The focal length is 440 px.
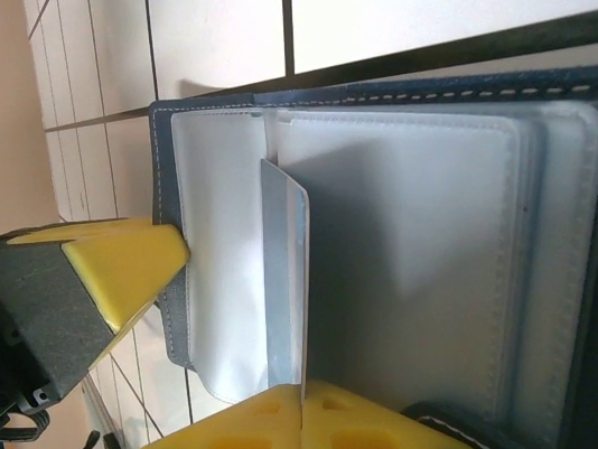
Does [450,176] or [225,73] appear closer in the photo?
[450,176]

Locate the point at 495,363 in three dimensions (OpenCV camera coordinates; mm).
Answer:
(31, 22, 68)

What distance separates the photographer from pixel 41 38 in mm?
422

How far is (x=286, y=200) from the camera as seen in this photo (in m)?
0.107

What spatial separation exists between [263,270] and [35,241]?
3.30 inches

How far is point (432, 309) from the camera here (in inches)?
3.02

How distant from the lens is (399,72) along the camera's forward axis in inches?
3.26

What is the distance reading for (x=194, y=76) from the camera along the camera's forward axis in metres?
0.155

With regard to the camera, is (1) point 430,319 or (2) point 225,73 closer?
(1) point 430,319

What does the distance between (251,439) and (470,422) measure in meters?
0.036

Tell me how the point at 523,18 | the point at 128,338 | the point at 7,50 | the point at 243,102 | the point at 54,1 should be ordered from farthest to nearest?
the point at 7,50, the point at 54,1, the point at 128,338, the point at 243,102, the point at 523,18

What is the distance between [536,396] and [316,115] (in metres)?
0.065

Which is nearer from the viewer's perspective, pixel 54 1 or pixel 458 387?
pixel 458 387

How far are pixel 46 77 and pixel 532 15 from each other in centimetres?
48.3

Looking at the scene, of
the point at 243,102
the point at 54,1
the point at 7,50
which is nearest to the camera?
the point at 243,102

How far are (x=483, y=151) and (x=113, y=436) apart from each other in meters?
0.511

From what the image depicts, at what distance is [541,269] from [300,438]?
4.3 centimetres

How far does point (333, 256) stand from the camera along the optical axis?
0.319 feet

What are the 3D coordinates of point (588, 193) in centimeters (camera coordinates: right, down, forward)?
(3.6, -0.4, 5.5)

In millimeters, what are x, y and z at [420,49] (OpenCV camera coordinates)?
(21, -30, 78)

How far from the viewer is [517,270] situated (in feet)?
0.209

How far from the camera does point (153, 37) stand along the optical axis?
181mm

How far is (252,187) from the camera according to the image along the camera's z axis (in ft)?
0.409
